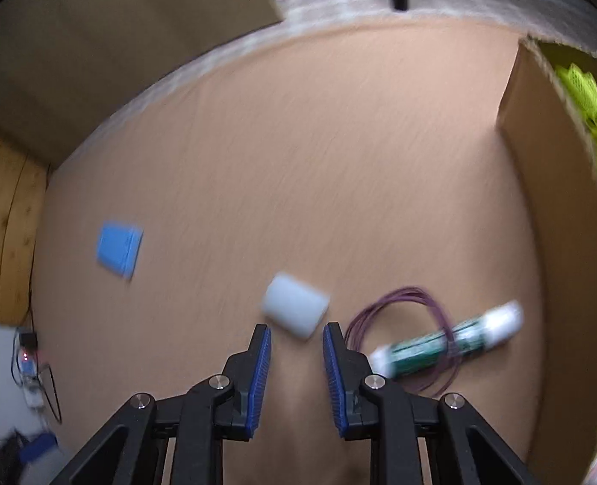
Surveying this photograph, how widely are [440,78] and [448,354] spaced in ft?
0.543

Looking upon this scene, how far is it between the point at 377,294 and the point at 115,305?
8.79 inches

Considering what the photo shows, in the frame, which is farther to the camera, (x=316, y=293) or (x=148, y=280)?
(x=148, y=280)

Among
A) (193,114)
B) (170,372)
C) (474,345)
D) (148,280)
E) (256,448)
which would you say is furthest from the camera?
(193,114)

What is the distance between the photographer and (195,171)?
18.5 centimetres

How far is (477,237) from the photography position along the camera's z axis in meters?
0.109

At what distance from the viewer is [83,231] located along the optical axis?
10.05 inches

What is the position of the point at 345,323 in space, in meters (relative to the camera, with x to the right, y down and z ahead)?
(0.023, 0.039, 0.125)

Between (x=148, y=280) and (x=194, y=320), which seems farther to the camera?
(x=148, y=280)

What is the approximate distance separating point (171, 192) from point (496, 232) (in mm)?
219

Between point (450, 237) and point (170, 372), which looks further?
point (170, 372)

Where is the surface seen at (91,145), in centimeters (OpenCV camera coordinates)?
(-33.8, -17.0, 31.5)

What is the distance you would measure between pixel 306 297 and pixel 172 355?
0.112m

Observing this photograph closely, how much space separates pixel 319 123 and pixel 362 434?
0.526 ft

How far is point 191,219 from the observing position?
0.577ft

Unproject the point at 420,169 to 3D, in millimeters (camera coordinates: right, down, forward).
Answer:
(64, -40, 126)

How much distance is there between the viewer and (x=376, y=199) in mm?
132

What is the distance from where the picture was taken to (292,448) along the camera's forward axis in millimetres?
118

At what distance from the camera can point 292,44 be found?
186 millimetres

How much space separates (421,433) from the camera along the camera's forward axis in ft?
0.188

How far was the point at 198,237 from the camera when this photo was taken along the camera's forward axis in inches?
6.70

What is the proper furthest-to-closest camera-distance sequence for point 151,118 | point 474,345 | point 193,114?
point 151,118 > point 193,114 > point 474,345
